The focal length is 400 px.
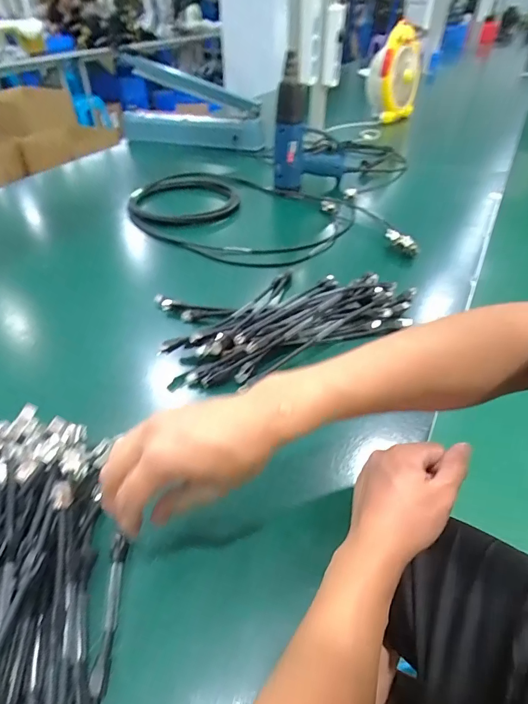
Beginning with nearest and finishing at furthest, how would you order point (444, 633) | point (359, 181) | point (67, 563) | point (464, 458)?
1. point (67, 563)
2. point (464, 458)
3. point (444, 633)
4. point (359, 181)

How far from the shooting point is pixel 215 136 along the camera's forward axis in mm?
1425

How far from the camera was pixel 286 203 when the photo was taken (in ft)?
3.566

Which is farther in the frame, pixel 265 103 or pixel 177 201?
pixel 265 103

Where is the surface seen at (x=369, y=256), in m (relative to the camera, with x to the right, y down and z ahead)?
(0.211, -0.186, 0.833)

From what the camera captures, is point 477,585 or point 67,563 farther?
point 477,585

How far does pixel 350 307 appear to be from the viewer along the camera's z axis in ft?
2.084

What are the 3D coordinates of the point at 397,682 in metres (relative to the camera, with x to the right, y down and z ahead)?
(0.236, 0.584, 0.638)

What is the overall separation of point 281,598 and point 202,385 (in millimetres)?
271

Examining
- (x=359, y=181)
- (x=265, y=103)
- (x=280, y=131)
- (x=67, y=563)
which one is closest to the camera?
(x=67, y=563)

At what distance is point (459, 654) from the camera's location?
475 millimetres

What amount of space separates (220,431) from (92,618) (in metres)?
0.194

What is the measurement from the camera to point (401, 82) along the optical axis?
174.7cm

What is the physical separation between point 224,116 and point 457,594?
5.040 feet

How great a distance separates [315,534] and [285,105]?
942 millimetres

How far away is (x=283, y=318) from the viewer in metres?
0.603

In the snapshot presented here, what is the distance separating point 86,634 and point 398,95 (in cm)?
213.4

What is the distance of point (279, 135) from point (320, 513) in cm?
91.2

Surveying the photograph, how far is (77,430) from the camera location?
17.20 inches

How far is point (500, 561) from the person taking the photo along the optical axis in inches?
21.91

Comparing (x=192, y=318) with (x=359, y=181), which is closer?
(x=192, y=318)

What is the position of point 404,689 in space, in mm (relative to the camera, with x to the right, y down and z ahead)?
(245, 588, 626)

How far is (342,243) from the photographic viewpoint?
2.878ft
